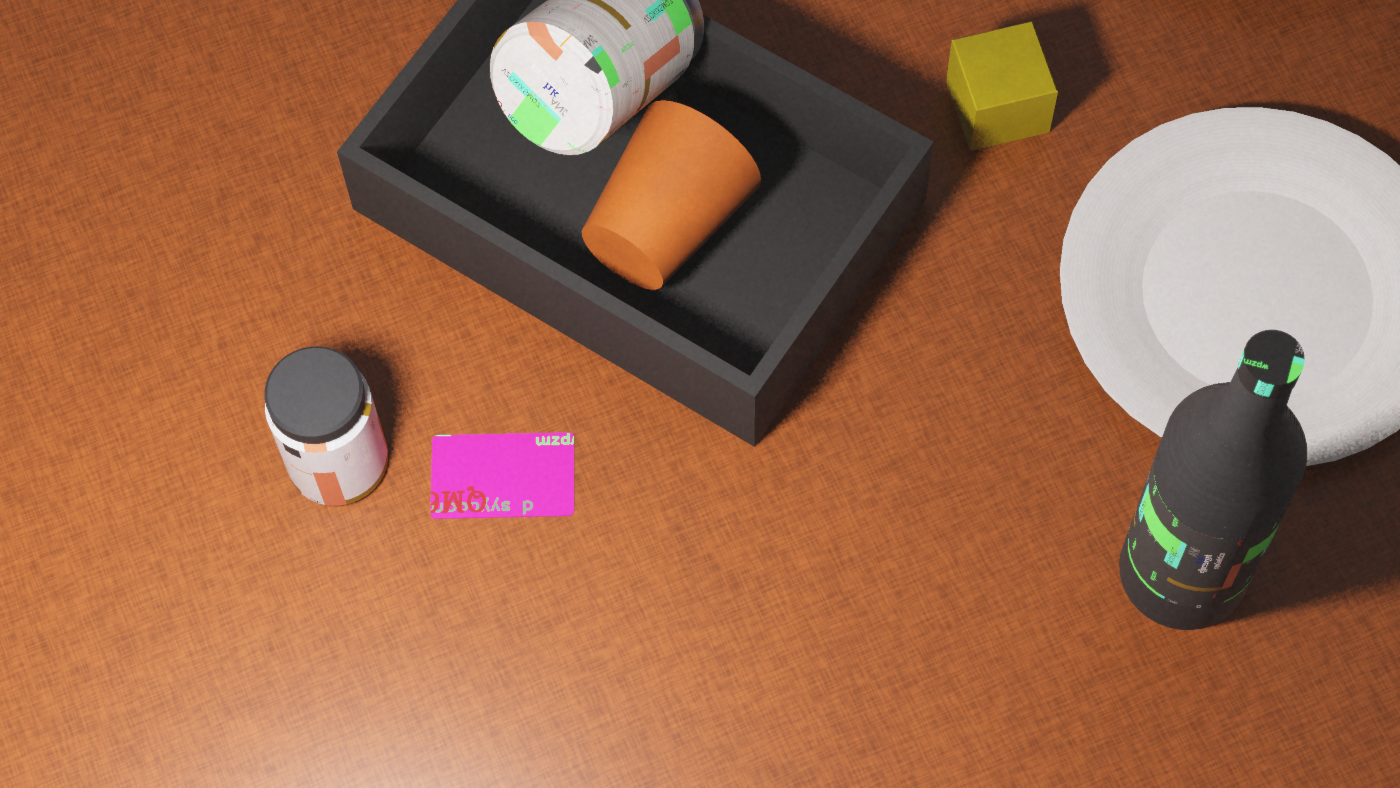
(1) how far away is the block near (x=1001, y=85) from the camera in this shot
Roughly is fine. Don't use digits.
Solution: one hundred sixty-nine centimetres
(2) What depth does the camera see the card near (x=502, y=475) at? Roughly is fine. Don't use digits.
Solution: one hundred sixty-five centimetres
(3) Tell me how far into the scene the jar near (x=325, y=425) sits, measured from the camera. Roughly is fine. Don't use digits.
Solution: one hundred fifty-four centimetres
(4) What distance separates point (x=1232, y=279) from the camera? Roughly is fine. Don't use digits.
Solution: one hundred sixty-nine centimetres
